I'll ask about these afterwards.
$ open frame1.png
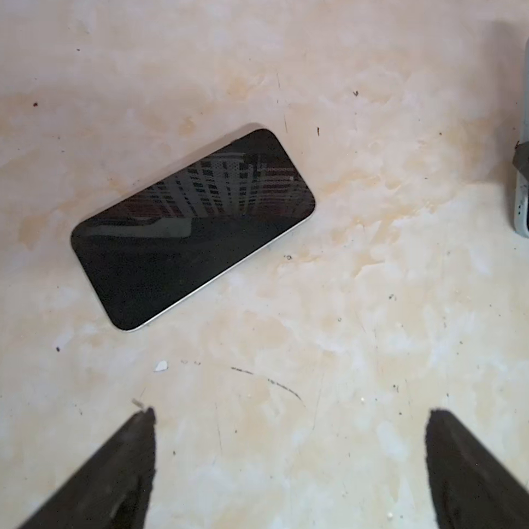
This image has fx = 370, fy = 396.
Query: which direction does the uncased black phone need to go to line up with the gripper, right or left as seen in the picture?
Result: right
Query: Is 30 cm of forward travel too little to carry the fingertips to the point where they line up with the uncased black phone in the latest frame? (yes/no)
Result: no
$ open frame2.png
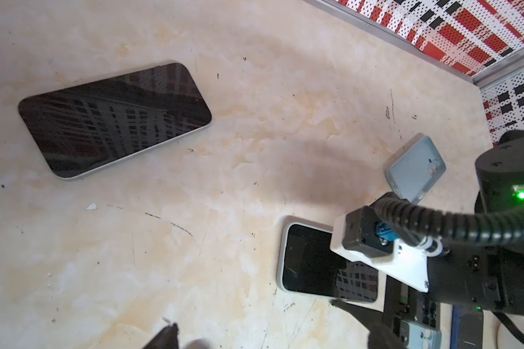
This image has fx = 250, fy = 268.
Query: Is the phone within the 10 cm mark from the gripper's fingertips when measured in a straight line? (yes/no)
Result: no
